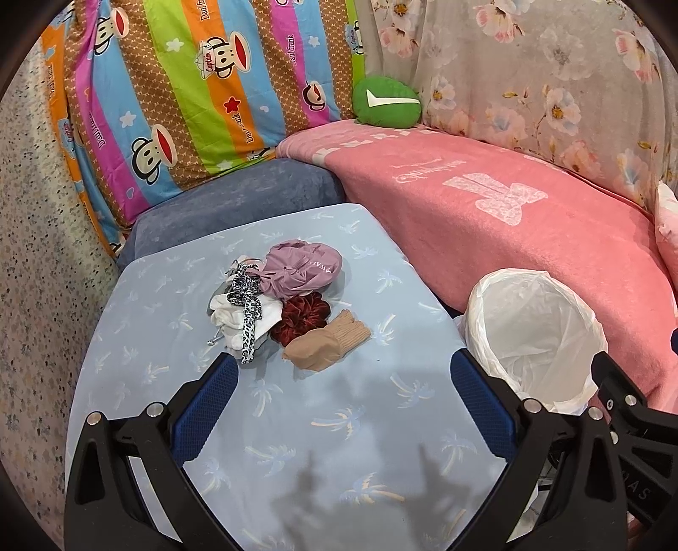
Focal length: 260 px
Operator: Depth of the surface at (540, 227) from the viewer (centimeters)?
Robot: 41.0 centimeters
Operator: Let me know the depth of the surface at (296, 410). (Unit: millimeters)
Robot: 257 millimeters
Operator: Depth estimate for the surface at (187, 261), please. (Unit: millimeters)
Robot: 493 millimeters
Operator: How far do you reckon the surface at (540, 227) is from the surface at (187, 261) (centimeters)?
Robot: 74.5 centimeters
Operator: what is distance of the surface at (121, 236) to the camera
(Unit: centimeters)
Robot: 76.3 centimeters
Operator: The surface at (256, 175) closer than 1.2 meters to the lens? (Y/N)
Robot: Y
